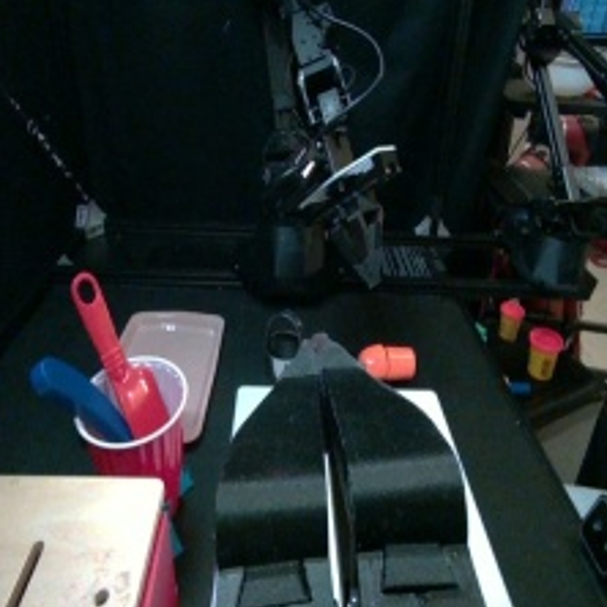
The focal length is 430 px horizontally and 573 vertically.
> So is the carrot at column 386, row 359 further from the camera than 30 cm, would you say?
yes
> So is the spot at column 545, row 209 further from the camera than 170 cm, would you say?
no
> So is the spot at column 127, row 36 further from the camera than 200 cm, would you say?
no
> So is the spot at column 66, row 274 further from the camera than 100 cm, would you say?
no
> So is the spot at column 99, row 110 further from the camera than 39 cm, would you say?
yes
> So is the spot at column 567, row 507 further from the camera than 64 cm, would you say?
no
